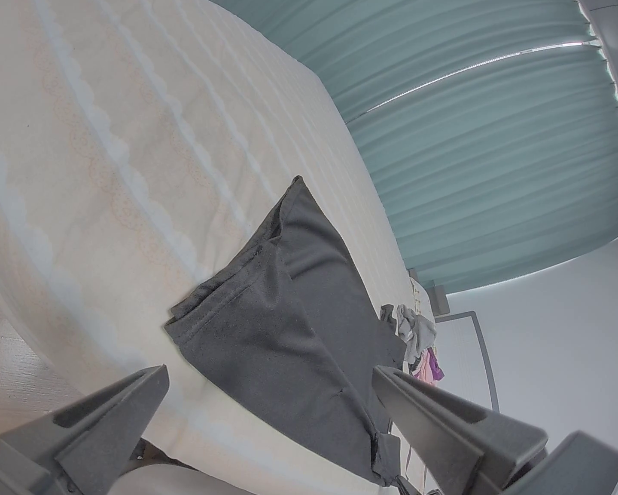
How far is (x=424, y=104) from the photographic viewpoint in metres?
1.357

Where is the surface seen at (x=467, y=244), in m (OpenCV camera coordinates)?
(1.361, -0.045, 1.745)

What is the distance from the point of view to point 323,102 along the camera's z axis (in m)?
0.948

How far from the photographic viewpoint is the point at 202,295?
0.142 m

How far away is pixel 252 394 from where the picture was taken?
0.152m

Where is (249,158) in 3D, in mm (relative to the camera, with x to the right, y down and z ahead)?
(-69, -109, 256)

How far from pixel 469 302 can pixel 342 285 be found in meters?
2.116

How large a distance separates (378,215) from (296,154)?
0.762 metres

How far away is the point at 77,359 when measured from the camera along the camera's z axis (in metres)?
0.067

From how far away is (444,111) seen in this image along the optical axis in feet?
4.394

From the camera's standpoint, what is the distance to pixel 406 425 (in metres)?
0.066

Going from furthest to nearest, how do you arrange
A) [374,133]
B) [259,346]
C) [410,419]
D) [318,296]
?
[374,133] → [318,296] → [259,346] → [410,419]

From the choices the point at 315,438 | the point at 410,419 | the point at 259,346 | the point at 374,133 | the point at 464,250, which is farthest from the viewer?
the point at 464,250

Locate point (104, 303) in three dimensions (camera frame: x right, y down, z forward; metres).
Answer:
(-0.111, 0.030, 0.088)

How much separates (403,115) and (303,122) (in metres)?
1.312

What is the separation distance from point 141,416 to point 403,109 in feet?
6.096

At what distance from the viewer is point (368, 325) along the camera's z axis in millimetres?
442

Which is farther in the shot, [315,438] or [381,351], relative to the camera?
[381,351]

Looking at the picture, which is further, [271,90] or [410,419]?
[271,90]

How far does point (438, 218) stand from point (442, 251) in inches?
12.44

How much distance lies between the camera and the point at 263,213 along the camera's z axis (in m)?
0.247

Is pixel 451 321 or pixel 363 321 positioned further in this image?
pixel 451 321

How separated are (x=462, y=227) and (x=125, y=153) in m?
2.098
